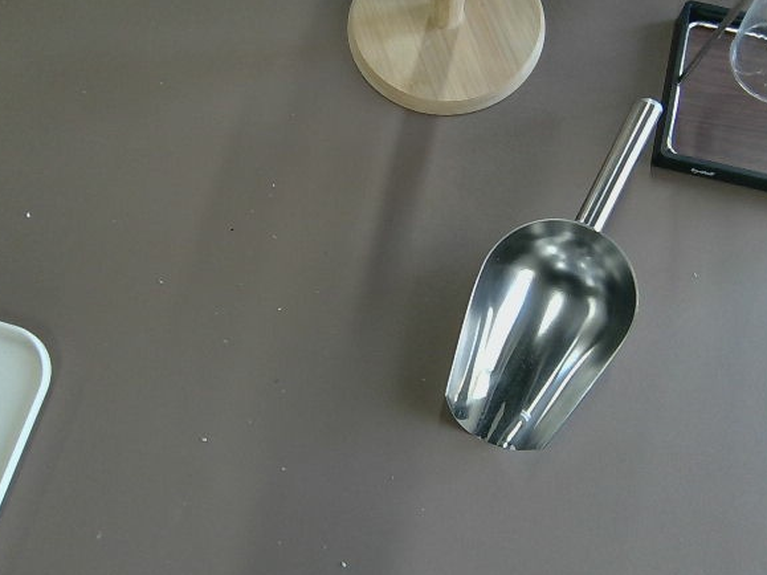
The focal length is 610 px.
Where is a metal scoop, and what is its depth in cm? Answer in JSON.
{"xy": [542, 329], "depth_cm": 38.6}
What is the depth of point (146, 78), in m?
0.470
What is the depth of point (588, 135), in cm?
45.0
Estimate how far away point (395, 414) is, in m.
0.398
